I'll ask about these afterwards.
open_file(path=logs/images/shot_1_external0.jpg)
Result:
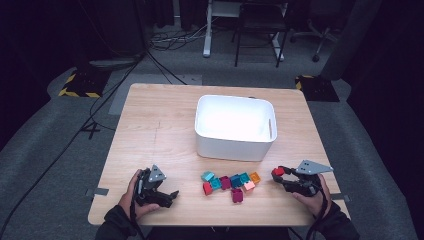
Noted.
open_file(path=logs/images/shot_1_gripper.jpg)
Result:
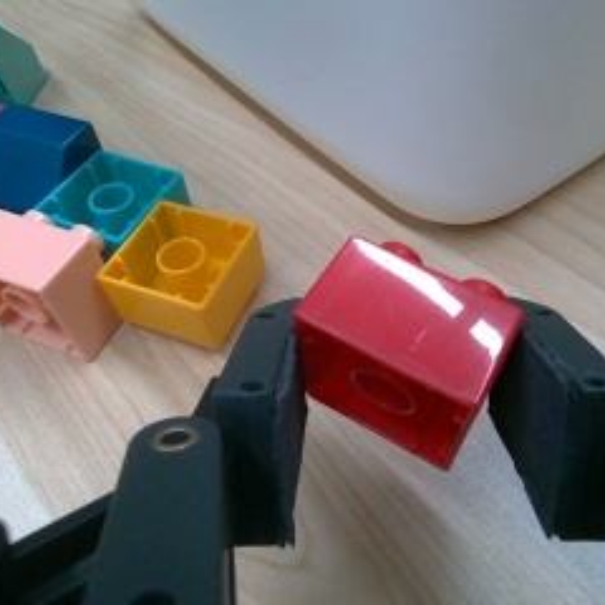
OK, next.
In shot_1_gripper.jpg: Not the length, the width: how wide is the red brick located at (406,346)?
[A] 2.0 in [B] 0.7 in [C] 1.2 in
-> C
